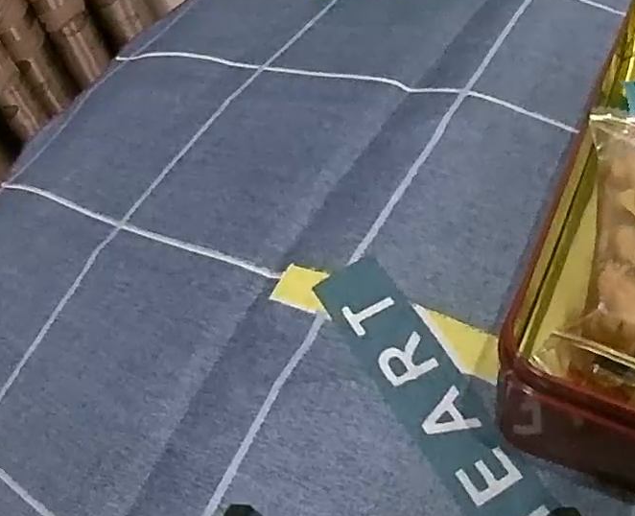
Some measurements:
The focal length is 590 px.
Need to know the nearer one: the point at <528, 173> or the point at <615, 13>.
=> point at <528, 173>
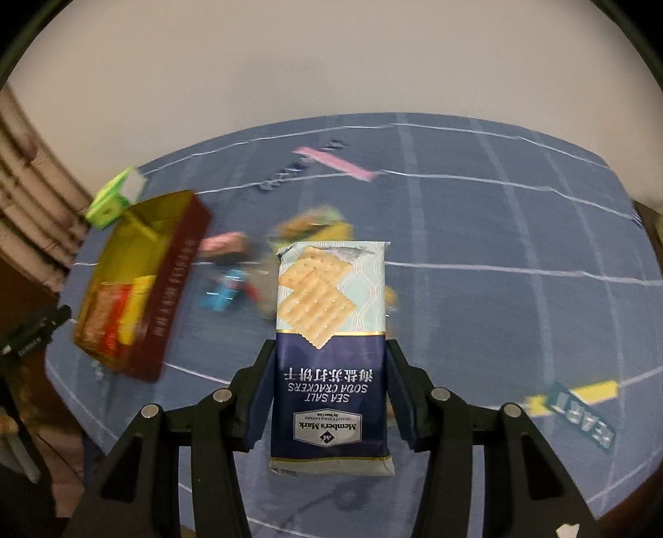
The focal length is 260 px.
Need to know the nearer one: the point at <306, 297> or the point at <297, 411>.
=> point at <297, 411>
